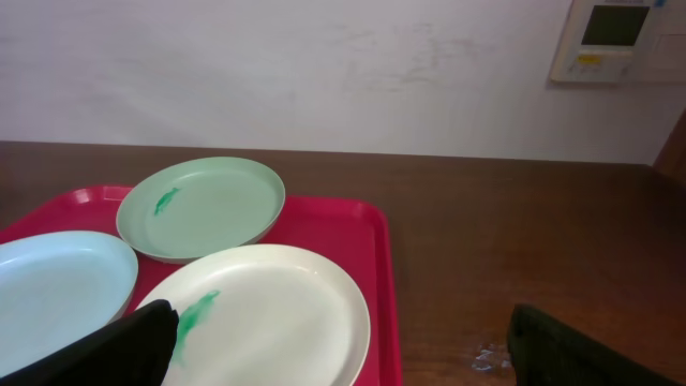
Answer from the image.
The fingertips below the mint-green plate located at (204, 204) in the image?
yes

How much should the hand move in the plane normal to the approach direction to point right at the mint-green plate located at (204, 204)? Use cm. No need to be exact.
18 left / 13 down

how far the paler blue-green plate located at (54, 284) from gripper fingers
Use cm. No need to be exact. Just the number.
36

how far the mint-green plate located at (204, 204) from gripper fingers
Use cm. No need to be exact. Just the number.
40

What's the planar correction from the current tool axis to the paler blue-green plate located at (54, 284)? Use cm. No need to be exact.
27 left / 14 down

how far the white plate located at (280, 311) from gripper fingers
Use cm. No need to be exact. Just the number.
23

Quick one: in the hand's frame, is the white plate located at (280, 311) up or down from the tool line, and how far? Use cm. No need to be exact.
16 down

